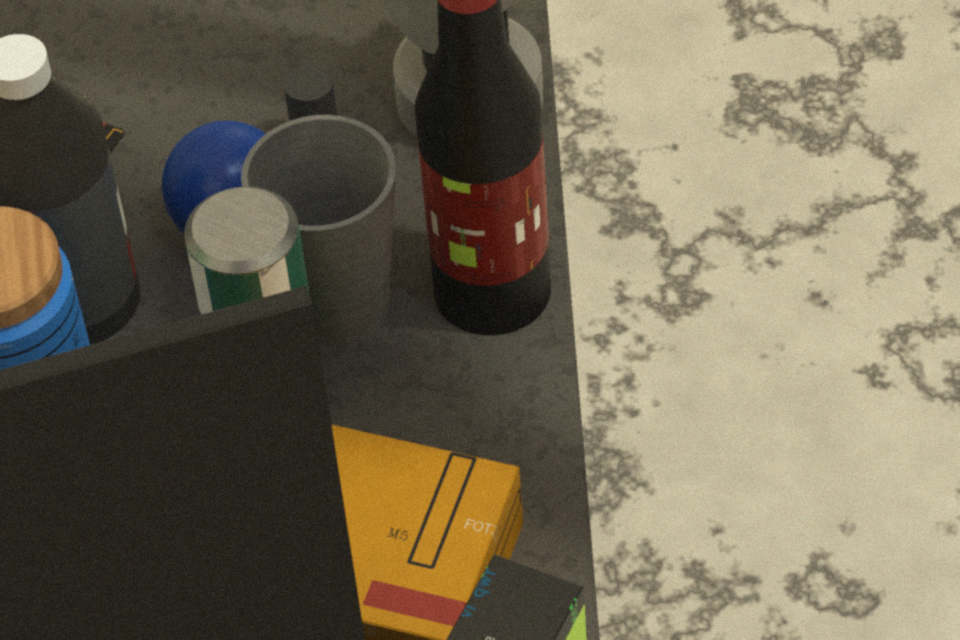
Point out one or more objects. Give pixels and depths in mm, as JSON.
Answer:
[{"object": "bottle", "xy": [66, 182], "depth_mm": 1403}]

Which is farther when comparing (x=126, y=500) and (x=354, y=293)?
(x=354, y=293)

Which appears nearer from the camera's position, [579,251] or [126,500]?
[126,500]

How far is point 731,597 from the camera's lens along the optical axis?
7.415 ft

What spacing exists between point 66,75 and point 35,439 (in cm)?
70.9

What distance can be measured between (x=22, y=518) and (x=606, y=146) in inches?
64.29

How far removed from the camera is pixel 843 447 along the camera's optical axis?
7.688 feet

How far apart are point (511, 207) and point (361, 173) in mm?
90

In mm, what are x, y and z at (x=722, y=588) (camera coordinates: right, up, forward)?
(186, -206, 2266)

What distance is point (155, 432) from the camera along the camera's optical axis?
0.950 m

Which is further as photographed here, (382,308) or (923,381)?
(923,381)

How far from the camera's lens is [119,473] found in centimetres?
96.0

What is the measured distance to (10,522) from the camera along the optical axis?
961 mm

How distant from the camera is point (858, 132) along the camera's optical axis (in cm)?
255.4

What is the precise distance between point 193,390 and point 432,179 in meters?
0.483

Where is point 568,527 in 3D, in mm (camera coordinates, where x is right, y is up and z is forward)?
(42, -99, 1409)

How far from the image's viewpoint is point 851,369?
239.2cm

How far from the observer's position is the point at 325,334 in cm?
147.7
